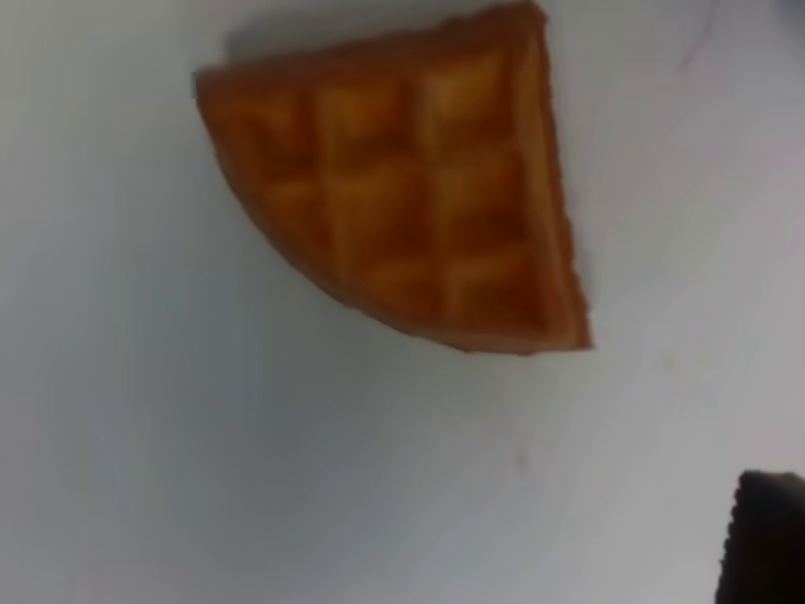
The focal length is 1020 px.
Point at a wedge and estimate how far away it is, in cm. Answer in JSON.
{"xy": [412, 178], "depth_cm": 23.1}
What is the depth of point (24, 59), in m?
0.251
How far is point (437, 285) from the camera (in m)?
0.231
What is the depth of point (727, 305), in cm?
24.2
